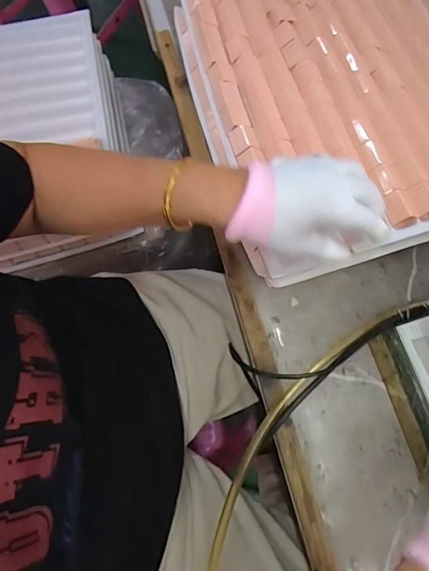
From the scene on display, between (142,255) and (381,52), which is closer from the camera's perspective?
(381,52)

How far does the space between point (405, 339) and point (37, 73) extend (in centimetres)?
63.1

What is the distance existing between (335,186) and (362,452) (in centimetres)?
25.3

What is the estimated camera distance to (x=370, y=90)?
1.309 ft

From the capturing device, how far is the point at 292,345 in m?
0.422

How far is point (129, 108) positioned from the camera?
73.9 cm

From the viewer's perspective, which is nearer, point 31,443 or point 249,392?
point 31,443

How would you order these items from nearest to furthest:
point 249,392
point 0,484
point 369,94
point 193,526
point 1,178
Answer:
point 0,484 < point 1,178 < point 369,94 < point 193,526 < point 249,392

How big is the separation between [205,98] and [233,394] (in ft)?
1.214

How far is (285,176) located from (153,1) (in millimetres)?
518

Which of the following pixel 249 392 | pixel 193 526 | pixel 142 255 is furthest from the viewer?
pixel 142 255

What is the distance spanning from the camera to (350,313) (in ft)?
1.395

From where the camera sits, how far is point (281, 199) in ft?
0.936

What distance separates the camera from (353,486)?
393 mm

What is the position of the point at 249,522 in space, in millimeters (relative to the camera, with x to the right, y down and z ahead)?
(45, 256, 517)

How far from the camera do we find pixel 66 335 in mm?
390

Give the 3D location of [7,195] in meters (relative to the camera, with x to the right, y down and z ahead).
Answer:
(-0.174, -0.080, 0.360)

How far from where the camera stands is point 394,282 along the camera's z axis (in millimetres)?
424

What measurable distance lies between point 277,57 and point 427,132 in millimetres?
188

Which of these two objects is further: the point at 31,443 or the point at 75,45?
the point at 75,45

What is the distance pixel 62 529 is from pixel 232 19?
500 mm

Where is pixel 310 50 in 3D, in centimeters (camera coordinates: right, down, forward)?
(11.4, -27.9, 42.6)

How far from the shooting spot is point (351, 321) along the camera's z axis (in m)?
0.424
